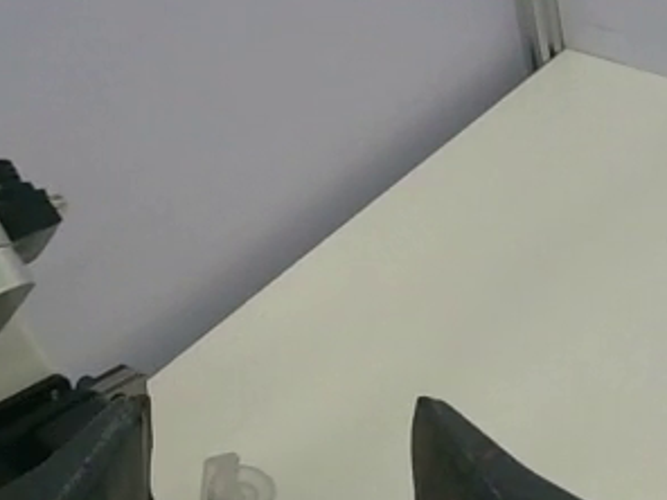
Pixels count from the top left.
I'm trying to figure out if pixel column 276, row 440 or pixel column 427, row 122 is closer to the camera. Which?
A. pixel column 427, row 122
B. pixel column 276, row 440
B
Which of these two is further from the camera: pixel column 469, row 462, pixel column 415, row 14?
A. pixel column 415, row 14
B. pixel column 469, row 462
A
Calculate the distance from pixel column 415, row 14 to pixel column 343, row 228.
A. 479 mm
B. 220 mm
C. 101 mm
B
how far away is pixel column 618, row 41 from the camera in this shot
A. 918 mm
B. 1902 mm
A
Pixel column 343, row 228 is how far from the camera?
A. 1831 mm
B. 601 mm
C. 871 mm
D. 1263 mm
C
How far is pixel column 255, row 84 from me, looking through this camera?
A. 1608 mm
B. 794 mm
B
